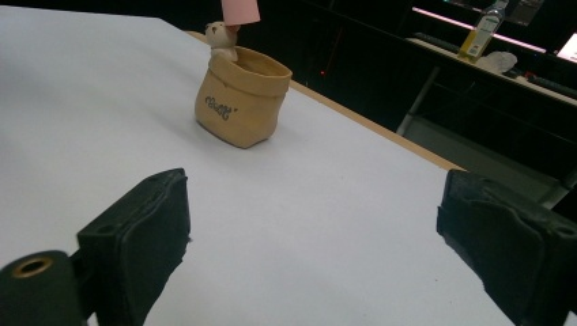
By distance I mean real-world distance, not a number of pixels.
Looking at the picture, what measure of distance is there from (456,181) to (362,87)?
1791mm

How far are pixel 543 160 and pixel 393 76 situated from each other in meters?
0.82

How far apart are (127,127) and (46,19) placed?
0.30m

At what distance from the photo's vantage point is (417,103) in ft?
5.13

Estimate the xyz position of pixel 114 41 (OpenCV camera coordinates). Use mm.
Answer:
(-253, -178, 430)

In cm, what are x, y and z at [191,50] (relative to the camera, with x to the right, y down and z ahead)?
(-16.3, -18.9, 49.8)

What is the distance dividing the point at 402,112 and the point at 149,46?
1.47 meters

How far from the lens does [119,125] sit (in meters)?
0.27

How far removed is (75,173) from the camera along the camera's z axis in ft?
0.67

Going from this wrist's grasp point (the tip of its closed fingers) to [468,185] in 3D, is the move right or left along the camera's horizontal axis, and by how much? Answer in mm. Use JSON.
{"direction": "right", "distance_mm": 37}

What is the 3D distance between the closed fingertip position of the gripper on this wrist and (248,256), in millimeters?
100

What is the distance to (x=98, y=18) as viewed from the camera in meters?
0.49

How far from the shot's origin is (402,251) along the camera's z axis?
0.24 metres

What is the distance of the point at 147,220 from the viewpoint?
0.07m

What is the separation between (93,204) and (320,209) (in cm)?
16.5

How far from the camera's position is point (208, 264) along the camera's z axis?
17.7 cm

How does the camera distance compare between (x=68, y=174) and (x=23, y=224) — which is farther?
(x=68, y=174)

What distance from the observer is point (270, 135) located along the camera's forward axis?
30.9 centimetres

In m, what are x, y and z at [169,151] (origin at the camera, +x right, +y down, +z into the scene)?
(-0.102, -0.010, 0.256)

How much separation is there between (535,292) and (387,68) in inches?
69.26

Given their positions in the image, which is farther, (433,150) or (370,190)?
(433,150)

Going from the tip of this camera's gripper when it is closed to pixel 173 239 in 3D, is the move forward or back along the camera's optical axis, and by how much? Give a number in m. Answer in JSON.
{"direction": "back", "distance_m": 0.032}

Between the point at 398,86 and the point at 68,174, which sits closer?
the point at 68,174

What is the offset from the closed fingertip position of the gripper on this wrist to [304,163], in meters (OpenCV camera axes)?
(0.008, -0.006, 0.193)

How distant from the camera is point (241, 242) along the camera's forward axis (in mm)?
198

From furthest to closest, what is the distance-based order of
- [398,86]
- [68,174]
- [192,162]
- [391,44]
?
1. [398,86]
2. [391,44]
3. [192,162]
4. [68,174]

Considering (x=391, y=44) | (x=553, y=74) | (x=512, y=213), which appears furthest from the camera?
(x=553, y=74)
